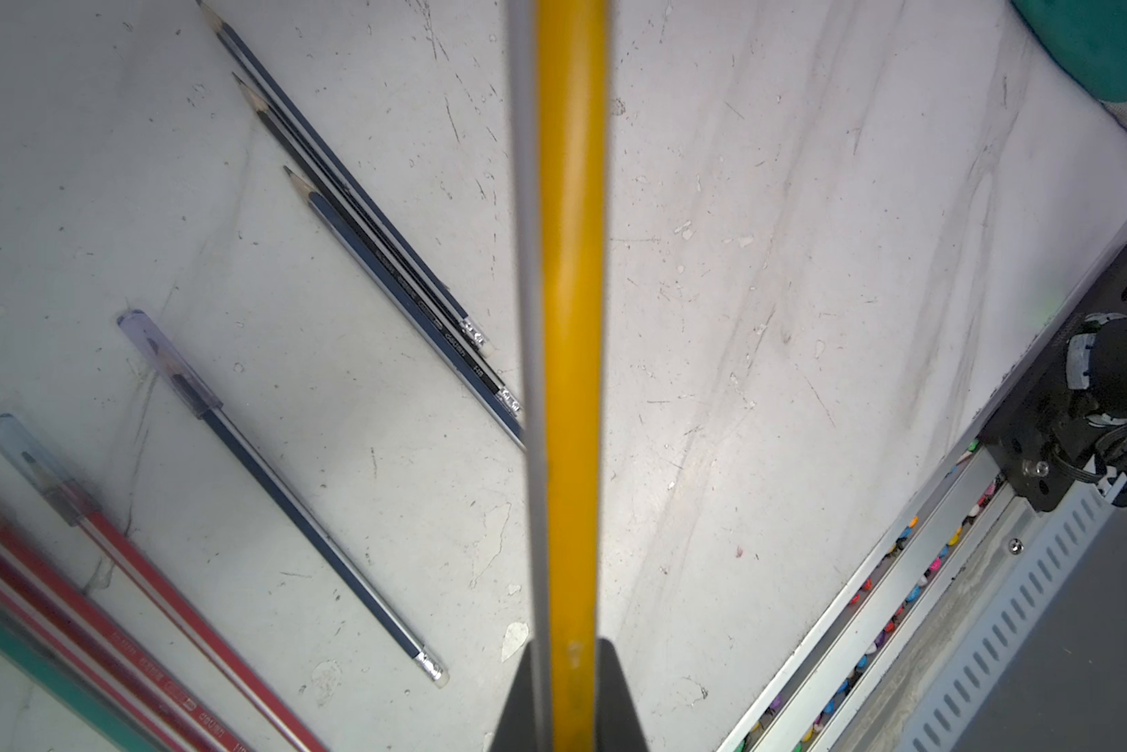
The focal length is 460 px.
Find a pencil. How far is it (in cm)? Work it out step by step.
Location: (143, 332)
Endpoints: (126, 313), (446, 682)
Apparent size = √((446 − 126)² + (682 − 313)²) = 488 px
True size ≈ 19.9 cm
Depth = focal length × true size / apparent size = 460 × 19.9 / 488 = 18.8 cm
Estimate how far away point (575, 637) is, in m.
0.062
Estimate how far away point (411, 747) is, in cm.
21.6
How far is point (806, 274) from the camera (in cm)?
27.2
